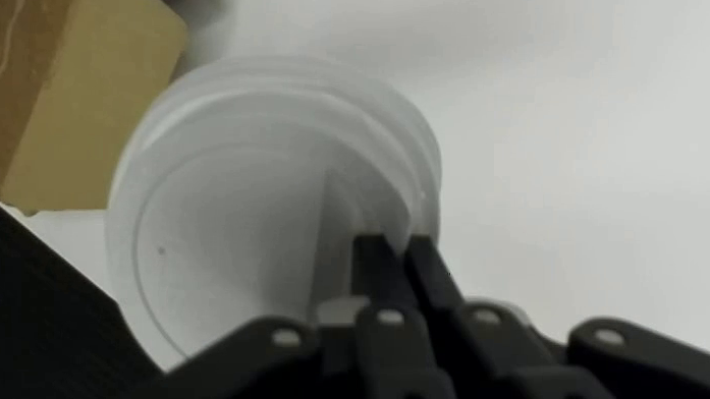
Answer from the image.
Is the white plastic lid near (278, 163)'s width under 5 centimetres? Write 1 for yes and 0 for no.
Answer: 0
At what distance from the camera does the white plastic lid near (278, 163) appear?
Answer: roughly 16.7 centimetres
